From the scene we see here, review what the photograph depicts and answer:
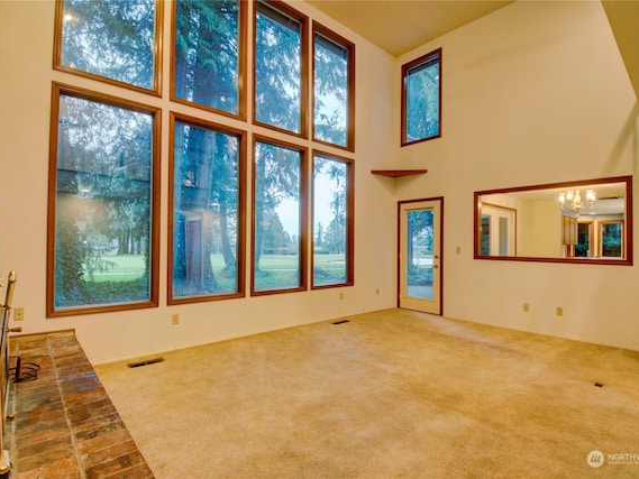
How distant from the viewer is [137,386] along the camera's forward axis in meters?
2.80

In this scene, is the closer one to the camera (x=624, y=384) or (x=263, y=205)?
(x=624, y=384)

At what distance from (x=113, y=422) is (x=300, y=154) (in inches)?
166

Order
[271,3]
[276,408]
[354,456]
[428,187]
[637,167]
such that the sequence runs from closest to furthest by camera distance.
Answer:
1. [354,456]
2. [276,408]
3. [637,167]
4. [271,3]
5. [428,187]

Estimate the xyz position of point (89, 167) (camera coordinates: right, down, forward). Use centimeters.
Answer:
(-226, -70, 336)

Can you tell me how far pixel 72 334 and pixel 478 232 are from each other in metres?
5.22

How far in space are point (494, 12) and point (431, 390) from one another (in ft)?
17.7

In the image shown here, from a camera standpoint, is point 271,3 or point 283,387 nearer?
point 283,387

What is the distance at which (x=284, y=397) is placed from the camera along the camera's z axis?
105 inches

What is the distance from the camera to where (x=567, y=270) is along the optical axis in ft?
14.7

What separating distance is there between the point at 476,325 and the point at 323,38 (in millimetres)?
4982

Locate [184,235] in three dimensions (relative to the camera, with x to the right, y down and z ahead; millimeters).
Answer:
(-1543, -52, 3945)

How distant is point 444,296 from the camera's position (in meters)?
5.68

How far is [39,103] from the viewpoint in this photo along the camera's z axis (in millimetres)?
3042

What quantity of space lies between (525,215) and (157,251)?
523 centimetres

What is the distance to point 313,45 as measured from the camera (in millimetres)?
5284

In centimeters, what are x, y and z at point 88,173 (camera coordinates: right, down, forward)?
(-227, -65, 335)

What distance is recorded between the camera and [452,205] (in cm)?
561

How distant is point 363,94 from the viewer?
5962mm

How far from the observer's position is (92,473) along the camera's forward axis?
4.18ft

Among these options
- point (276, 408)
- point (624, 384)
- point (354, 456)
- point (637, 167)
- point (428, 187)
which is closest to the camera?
point (354, 456)

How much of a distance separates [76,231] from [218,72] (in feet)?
8.11

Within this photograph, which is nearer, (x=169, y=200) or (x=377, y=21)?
(x=169, y=200)
